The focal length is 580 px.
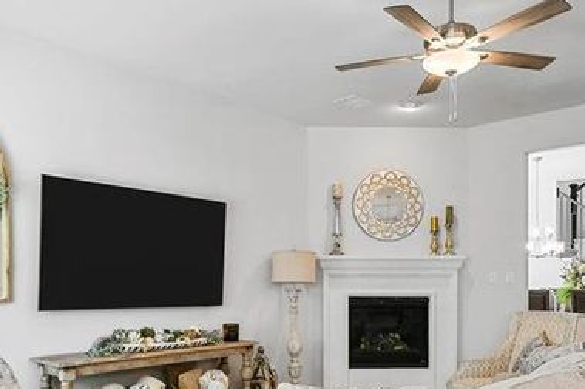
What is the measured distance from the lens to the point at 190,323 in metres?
4.54

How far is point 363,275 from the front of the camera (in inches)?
218

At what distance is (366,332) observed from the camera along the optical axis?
5576 mm

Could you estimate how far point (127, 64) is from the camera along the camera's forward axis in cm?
425

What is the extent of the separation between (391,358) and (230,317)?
5.76ft

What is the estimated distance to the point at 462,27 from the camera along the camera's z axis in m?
2.90

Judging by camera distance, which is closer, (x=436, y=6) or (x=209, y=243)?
(x=436, y=6)

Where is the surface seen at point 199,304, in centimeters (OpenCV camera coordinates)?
(-76, 92, 461)

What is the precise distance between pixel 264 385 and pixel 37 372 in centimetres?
174

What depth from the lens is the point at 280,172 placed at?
18.0 feet

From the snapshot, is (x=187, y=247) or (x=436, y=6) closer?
(x=436, y=6)

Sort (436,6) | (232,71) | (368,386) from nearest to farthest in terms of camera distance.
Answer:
(436,6), (232,71), (368,386)

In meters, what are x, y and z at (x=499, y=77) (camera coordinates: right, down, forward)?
(1.55, -0.83, 4.52)

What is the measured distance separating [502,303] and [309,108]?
2561mm

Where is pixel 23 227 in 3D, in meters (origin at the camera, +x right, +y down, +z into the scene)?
(-1.70, 0.23, 3.64)

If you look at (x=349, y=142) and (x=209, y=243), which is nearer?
(x=209, y=243)

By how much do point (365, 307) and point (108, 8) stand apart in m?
3.51

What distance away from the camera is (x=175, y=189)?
4.57 metres

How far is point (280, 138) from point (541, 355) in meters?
3.00

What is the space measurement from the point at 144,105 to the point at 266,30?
1204 millimetres

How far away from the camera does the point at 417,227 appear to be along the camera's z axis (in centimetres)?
570

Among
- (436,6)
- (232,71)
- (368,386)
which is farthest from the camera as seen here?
(368,386)

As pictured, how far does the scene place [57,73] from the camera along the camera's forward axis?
393 centimetres
